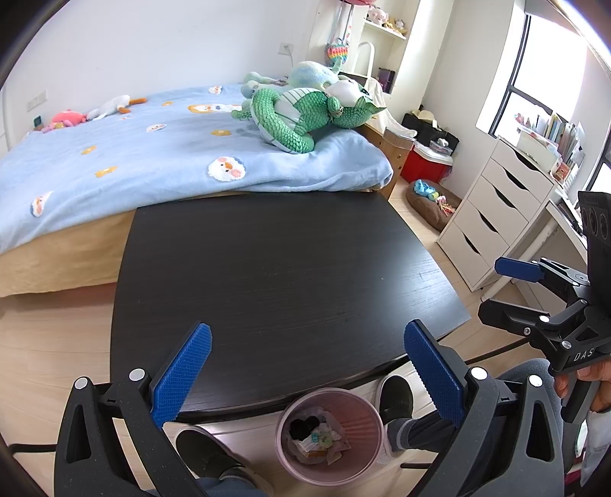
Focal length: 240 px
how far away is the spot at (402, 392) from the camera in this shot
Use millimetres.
560 millimetres.

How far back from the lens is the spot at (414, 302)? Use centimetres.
36.3 centimetres.

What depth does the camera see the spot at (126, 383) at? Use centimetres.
5.5 centimetres.

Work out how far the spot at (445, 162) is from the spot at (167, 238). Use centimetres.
176.2 centimetres.

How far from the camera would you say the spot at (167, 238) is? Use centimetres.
35.5 centimetres.

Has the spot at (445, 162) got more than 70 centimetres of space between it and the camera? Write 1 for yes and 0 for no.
1

